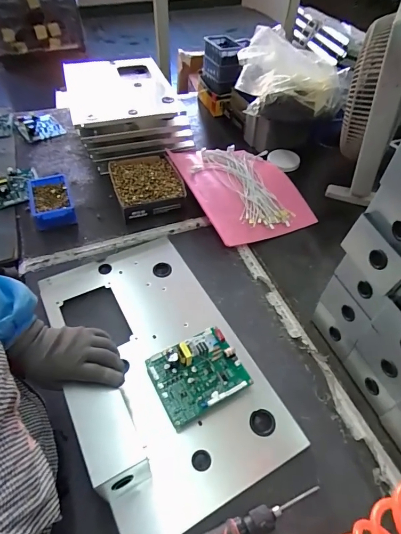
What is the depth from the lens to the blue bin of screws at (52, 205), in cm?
93.5
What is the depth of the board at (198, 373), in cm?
59.1
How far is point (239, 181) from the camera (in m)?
0.910
